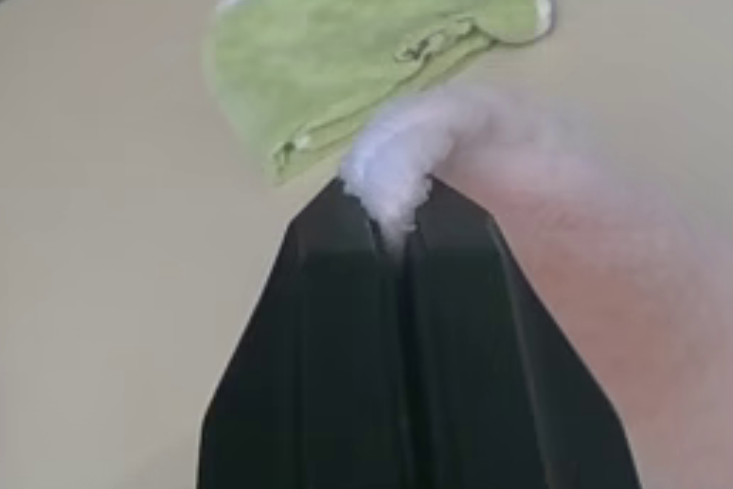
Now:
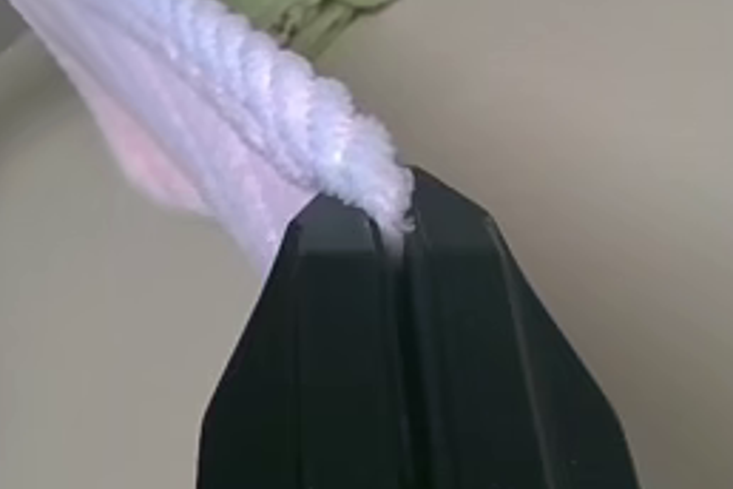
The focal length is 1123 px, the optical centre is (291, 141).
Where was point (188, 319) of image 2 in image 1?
hidden
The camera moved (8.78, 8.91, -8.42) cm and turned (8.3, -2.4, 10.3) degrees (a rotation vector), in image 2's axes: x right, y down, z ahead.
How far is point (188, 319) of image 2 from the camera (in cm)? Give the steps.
Same point in image 1: hidden, so can't triangulate
Estimated depth ≈ 55.0 cm
